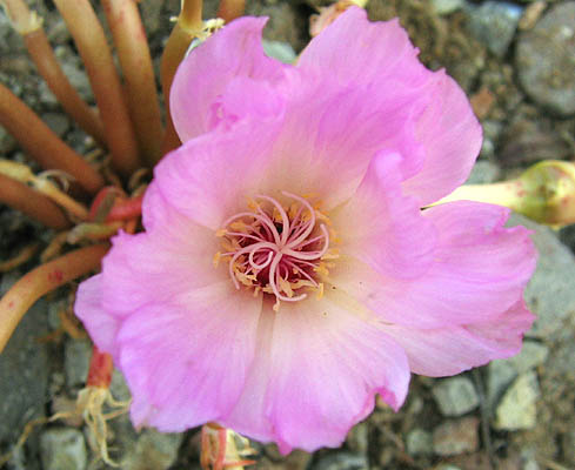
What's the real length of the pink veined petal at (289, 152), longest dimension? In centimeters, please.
3.0 cm.
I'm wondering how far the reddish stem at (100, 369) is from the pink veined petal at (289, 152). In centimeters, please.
4.2 cm.
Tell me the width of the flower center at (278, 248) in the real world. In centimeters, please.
1.4 cm.
